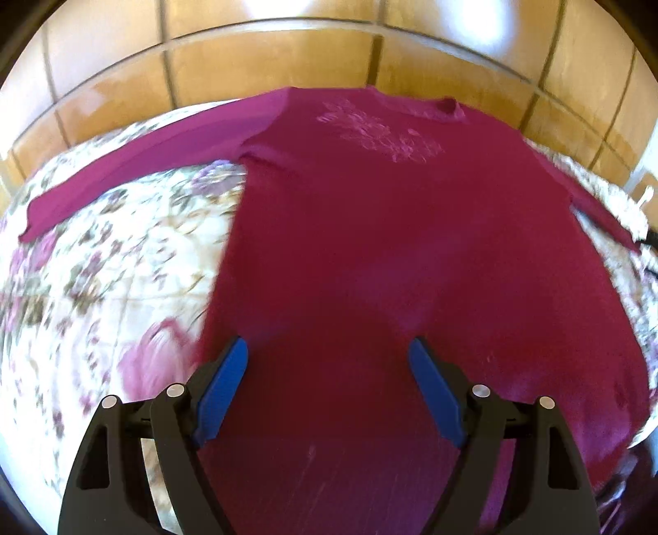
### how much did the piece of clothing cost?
can't tell from the photo

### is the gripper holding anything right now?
no, its jaws are open and don't appear to be gripping anything.

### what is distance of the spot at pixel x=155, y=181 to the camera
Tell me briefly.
19.7 cm from the camera.

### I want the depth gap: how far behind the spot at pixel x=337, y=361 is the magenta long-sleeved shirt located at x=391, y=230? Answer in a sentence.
I'd say 4.3 cm.

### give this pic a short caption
a magenta long-sleeved shirt laid out on a floral bedspread

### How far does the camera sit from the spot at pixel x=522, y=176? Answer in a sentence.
The spot at pixel x=522, y=176 sits about 21.0 cm away.

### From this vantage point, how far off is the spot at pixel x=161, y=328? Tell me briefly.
Maybe 11.8 cm.

